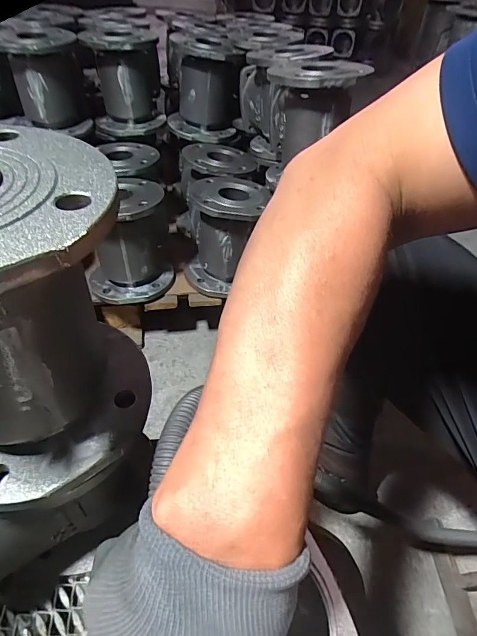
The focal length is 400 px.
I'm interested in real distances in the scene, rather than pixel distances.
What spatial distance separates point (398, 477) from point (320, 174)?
69.5 cm

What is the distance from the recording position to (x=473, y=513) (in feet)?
2.317

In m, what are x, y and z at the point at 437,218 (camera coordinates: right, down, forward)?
(0.112, -0.056, 0.225)

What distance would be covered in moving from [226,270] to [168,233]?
0.865 feet

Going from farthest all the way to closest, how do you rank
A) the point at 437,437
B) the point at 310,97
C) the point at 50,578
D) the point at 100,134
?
the point at 100,134, the point at 310,97, the point at 437,437, the point at 50,578

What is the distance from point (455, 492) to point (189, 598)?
2.414 ft

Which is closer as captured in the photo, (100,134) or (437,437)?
(437,437)

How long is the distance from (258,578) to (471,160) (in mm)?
211

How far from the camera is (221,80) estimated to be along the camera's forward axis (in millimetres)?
943

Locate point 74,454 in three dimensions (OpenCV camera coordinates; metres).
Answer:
(-0.125, 0.104, 0.303)

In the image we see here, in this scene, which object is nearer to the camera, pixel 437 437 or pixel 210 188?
pixel 437 437

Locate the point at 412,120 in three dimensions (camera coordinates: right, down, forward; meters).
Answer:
(0.091, -0.103, 0.208)

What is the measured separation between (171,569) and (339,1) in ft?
7.687

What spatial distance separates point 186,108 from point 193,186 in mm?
271

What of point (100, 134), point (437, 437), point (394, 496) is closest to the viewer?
point (437, 437)

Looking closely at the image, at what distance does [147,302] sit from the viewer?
2.763 ft

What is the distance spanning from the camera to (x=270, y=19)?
3.353ft

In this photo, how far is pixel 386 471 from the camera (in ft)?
2.486

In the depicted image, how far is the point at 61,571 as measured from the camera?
428 millimetres

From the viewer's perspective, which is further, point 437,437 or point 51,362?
point 437,437

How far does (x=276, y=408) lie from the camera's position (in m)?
0.180

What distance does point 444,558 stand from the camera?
64.4cm

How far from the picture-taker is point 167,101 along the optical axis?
44.55 inches
